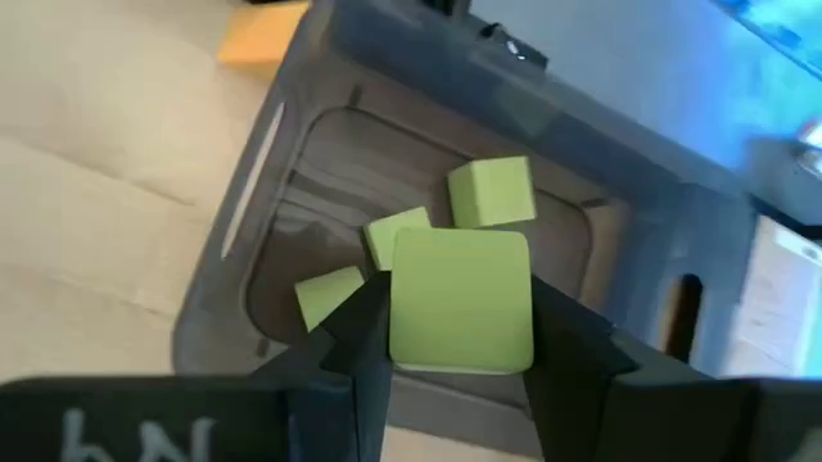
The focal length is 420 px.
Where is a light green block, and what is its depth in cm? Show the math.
Location: (460, 331)
Edge pixels: (461, 230), (461, 371)
Apparent size = 371 - 230 = 141 px
True size ≈ 2.9 cm
Distance = focal length · true size / apparent size = 420 · 2.9 / 141 = 8.6 cm
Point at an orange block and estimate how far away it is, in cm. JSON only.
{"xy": [263, 25], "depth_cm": 18.4}
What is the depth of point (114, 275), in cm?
17.5
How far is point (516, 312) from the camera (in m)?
0.083
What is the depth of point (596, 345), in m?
0.067
